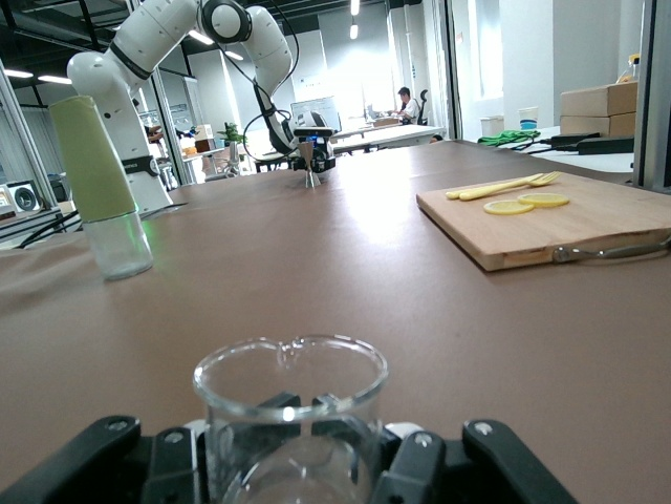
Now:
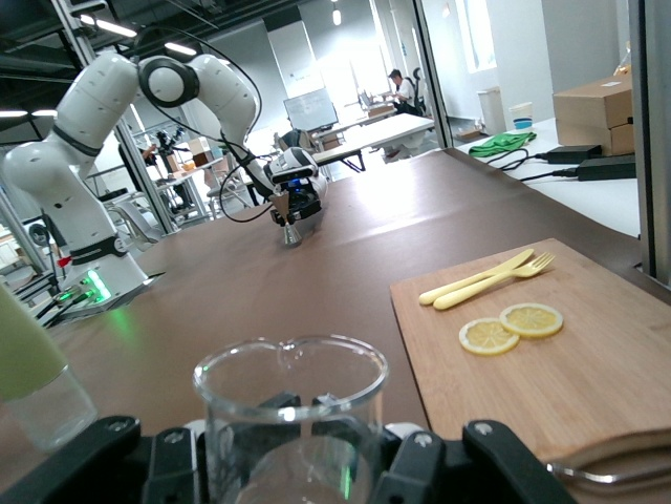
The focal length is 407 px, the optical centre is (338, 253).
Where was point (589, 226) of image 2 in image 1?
[588, 171]
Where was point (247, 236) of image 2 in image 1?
[268, 184]
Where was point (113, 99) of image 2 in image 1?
[174, 26]
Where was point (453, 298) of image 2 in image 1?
[476, 193]
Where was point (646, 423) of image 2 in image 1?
[632, 229]
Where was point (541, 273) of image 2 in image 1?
[549, 184]
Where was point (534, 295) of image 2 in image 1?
[544, 191]
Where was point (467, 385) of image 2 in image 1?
[493, 224]
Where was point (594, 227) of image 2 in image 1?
[592, 171]
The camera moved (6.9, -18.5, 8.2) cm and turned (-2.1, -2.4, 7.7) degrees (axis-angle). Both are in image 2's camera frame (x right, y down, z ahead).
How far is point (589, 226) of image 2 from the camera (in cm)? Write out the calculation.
In image 1: (588, 171)
Lens distortion: small
With the camera's turn undone = (588, 171) rotated by (2.1, 2.4, -7.7) degrees = (600, 118)
Disparity in y = 118 − 226 = -108 px
Pixels from centre = 118 − 253 = -135 px
Depth = (focal length × move down − pixels from centre × move ahead) / disparity = (407 × (-18.5) − (-135) × 8.2) / (-108) = (-7529.5 − (-1107)) / (-108) = -6422.5 / (-108) = 59.5 cm
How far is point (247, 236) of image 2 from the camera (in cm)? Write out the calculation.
In image 1: (268, 184)
Lens distortion: small
With the camera's turn undone = (268, 184) rotated by (2.1, 2.4, -7.7) degrees = (275, 178)
Disparity in y = 178 − 236 = -58 px
Pixels from centre = 178 − 253 = -75 px
Depth = (focal length × move down − pixels from centre × move ahead) / disparity = (407 × (-18.5) − (-75) × 8.2) / (-58) = (-7529.5 − (-615)) / (-58) = -6914.5 / (-58) = 119.2 cm
